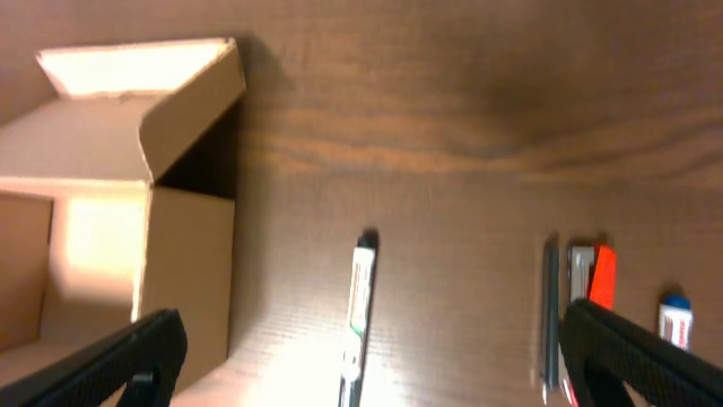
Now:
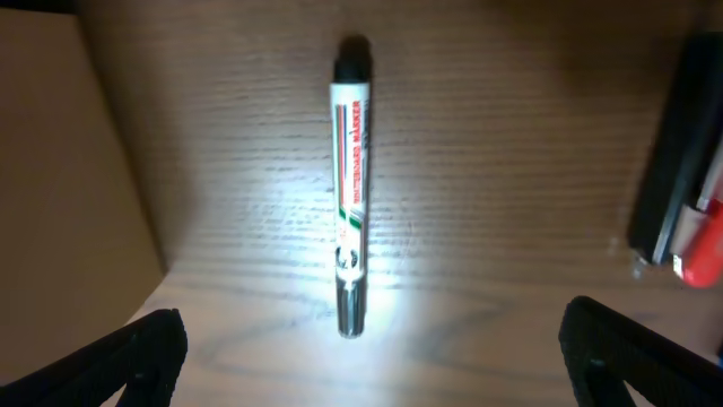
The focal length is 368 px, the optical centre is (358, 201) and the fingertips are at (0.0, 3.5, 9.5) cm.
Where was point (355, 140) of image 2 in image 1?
[363, 280]
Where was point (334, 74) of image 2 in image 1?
[357, 243]
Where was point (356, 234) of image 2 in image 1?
[357, 340]
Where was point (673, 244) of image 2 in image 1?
[558, 374]
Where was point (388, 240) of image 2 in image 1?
[378, 353]
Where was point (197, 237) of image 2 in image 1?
[255, 334]
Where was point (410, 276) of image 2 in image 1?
[392, 383]
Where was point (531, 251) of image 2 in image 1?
[476, 375]
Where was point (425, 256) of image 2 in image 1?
[403, 369]
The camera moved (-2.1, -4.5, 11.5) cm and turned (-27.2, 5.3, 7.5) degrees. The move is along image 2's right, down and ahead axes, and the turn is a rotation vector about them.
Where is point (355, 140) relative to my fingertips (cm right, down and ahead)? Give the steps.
Same point in image 1: (363, 280)
Lens distortion: small
Without the rotation = (363, 280) rotated by (27.2, -5.3, -7.5) degrees = (327, 103)
Shift in y = 103 - 140 = -37 px
Pixels from centre = 103 - 201 = -98 px
Depth = (focal length * move down - pixels from centre * move ahead) / shift = (368 * (-4.5) - (-98) * 11.5) / (-37) = (-1656 - (-1127)) / (-37) = -529 / (-37) = 14.3 cm
Right of the camera = (x - centre x) * depth / focal length = (355 - 358) * 14.3 / 368 = -0.1 cm
Down from the camera = (y - centre y) * depth / focal length = (140 - 201) * 14.3 / 368 = -2.4 cm
Offset = (right, down, depth) - fingertips = (-0.1, -2.4, 14.3) - (0.0, 3.5, 9.5) = (-0.1, -5.9, 4.8) cm
If I closed now, would that point be between the fingertips? no
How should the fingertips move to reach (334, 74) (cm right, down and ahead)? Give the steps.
Same point in image 1: (357, 243)
Lens distortion: small
Without the rotation = (357, 243) rotated by (27.2, -5.3, -7.5) degrees = (315, 64)
Shift in x = 315 - 334 = -19 px
Pixels from centre = 315 - 358 = -43 px
Depth = (focal length * move right - pixels from centre * move ahead) / shift = (368 * (-2.1) - (-43) * 11.5) / (-19) = (-772.8 - (-494.5)) / (-19) = -278.3 / (-19) = 14.6 cm
Right of the camera = (x - centre x) * depth / focal length = (334 - 358) * 14.6 / 368 = -1.0 cm
Down from the camera = (y - centre y) * depth / focal length = (74 - 201) * 14.6 / 368 = -5.0 cm
Offset = (right, down, depth) - fingertips = (-1.0, -5.0, 14.6) - (0.0, 3.5, 9.5) = (-1.0, -8.5, 5.1) cm
If I closed now, would that point be between the fingertips? no
